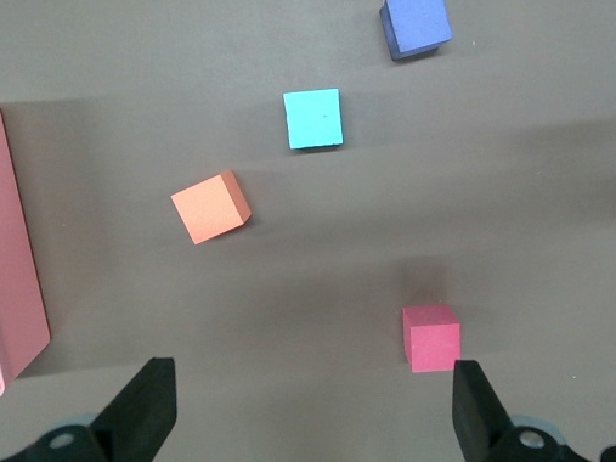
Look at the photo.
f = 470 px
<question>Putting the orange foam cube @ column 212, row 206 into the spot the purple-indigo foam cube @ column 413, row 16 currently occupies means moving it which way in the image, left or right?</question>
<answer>Right</answer>
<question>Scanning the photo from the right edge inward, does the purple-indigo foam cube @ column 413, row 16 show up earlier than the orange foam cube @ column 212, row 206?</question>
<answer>Yes</answer>
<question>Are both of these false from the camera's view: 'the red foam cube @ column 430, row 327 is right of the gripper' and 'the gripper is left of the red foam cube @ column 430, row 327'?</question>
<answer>No</answer>
